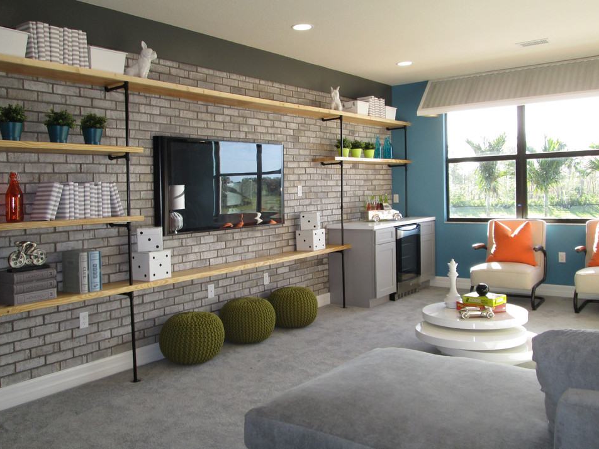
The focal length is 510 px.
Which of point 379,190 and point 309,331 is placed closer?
point 309,331

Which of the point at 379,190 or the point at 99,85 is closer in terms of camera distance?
the point at 99,85

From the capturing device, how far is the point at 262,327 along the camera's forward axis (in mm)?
4120

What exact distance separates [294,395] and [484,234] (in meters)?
4.88

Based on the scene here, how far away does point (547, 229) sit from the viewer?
573cm

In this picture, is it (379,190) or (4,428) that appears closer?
(4,428)

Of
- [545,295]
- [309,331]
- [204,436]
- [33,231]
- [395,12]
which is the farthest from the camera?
[545,295]

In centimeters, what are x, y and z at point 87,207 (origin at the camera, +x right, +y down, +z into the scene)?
(-131, -10, 318)

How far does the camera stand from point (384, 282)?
5.41m

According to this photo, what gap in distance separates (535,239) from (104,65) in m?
4.54

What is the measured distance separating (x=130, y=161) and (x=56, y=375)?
1513mm

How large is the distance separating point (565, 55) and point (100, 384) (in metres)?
5.28

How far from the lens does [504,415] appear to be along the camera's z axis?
5.33 ft

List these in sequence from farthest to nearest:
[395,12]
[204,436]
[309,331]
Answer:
1. [309,331]
2. [395,12]
3. [204,436]

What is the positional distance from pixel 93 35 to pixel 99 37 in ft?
0.14

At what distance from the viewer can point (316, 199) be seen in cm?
546

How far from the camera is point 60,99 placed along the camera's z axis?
3.29m

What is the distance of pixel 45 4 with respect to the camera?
3.19 m

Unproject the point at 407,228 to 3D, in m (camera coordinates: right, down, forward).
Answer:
(1.22, 0.05, 5.82)

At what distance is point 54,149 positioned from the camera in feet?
9.79

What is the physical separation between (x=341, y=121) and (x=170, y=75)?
198 centimetres

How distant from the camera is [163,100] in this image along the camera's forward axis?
3.88 m

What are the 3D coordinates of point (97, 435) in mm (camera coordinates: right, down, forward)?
(-1050, 1099, 2684)
